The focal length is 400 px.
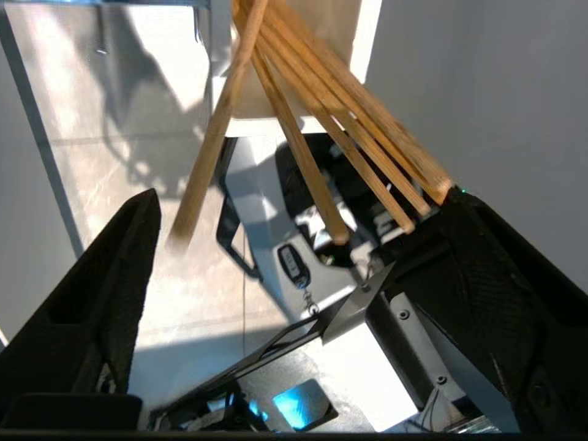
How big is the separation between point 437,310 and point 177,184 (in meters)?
0.668

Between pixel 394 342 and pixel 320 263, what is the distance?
367 millimetres

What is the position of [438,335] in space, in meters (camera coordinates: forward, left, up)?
(0.395, -0.140, -0.113)

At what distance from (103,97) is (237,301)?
664mm

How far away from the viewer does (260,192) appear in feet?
2.096

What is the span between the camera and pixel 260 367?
42.1cm

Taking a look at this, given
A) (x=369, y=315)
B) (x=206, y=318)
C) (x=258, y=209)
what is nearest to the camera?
(x=369, y=315)

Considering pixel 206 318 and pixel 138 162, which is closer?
pixel 138 162

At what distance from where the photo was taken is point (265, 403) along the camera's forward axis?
0.426m

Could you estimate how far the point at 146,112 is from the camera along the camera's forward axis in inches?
30.39

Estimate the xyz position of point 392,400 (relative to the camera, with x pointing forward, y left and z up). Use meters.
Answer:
(0.426, -0.104, -0.192)

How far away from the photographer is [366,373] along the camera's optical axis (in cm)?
41.8

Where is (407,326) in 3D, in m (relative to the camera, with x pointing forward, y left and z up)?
(0.413, -0.114, -0.109)

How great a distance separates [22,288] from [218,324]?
2.383ft

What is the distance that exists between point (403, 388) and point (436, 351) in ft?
0.172

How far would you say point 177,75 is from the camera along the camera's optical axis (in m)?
0.750

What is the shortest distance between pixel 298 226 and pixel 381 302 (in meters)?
0.326

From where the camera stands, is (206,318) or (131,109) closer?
(131,109)

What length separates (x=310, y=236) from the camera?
0.748m

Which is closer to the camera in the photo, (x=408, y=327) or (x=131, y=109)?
(x=408, y=327)

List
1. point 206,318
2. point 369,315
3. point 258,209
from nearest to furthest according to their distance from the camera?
1. point 369,315
2. point 258,209
3. point 206,318

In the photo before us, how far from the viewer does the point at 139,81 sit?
0.735m

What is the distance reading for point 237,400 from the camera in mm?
421
